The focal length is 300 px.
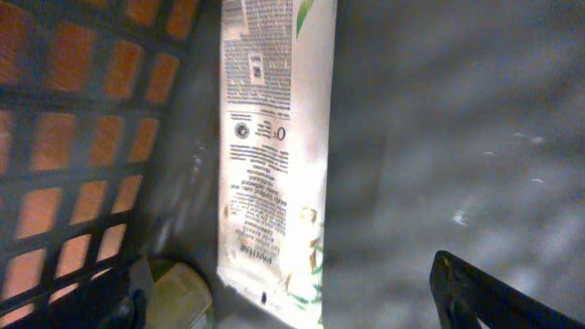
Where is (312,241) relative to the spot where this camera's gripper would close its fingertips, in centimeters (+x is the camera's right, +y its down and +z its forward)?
(1.0, 0.2, 4.4)

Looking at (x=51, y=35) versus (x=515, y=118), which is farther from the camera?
(x=515, y=118)

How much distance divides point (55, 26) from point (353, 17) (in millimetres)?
124

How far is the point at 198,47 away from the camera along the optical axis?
16.4cm

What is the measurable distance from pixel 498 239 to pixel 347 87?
105mm

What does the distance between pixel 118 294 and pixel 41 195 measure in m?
0.088

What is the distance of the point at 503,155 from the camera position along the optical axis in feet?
0.446

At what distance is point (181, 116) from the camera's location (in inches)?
6.91

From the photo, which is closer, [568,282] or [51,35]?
[51,35]

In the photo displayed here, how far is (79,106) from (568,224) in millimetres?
222

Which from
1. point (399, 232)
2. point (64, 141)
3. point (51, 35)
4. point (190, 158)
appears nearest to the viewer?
point (51, 35)

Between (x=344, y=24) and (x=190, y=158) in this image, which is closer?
(x=344, y=24)

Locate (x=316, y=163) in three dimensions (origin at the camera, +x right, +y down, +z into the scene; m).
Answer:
(0.010, -0.001, 0.131)

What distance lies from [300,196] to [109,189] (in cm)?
10.8

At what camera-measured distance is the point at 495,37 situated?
0.424 ft

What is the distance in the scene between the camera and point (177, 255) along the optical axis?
20.2 cm

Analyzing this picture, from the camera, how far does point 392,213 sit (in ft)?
0.511

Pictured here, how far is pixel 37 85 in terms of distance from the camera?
0.110 metres

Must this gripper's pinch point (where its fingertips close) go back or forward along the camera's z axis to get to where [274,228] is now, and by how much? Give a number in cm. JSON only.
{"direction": "forward", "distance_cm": 4.9}

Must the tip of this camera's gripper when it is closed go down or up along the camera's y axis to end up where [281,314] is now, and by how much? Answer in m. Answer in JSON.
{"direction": "down", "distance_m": 0.047}

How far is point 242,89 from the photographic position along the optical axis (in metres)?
0.134

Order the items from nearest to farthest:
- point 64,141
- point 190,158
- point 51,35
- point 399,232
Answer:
point 51,35, point 64,141, point 399,232, point 190,158

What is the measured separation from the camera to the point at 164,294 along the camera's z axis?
169 mm

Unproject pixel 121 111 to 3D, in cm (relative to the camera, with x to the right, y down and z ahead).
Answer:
(-8.5, -2.7, 14.5)

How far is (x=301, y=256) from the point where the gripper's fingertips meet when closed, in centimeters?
4.7

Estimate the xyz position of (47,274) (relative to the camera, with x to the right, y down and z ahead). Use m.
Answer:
(-0.130, 0.058, 0.154)

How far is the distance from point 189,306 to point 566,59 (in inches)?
8.85
